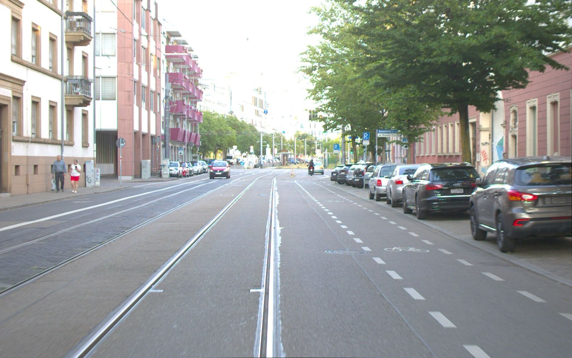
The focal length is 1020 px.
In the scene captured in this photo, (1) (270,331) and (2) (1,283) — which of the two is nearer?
(1) (270,331)

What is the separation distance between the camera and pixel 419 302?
11351 millimetres

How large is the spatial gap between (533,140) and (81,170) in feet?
67.6

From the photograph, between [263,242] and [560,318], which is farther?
[263,242]

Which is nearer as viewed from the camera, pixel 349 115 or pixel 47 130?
pixel 47 130

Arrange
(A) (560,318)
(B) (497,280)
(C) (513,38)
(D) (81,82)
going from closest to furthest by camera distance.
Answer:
(A) (560,318) → (B) (497,280) → (C) (513,38) → (D) (81,82)

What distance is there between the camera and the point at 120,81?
7911 centimetres

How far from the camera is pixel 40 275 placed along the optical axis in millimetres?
13569

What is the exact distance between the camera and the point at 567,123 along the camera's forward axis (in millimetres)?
37636

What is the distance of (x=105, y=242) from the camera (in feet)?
62.2

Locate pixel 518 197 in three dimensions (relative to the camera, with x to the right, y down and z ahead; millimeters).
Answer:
(3908, 364, 17036)

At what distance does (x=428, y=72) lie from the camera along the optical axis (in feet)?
106

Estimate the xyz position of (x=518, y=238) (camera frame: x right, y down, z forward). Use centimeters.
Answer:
(393, 105, 1714)

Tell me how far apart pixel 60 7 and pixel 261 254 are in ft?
115

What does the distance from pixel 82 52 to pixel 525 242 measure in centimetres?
4039

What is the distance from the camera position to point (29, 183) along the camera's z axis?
42.7m

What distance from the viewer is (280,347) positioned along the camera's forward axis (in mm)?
8340

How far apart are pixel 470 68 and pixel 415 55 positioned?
1841mm

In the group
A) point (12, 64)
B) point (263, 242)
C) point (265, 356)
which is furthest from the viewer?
point (12, 64)

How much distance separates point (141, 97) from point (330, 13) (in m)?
21.1

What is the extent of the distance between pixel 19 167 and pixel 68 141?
9.17 metres

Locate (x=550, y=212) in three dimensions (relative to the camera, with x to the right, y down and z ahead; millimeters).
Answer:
(4400, 603, 16832)

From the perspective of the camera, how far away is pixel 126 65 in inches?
3107
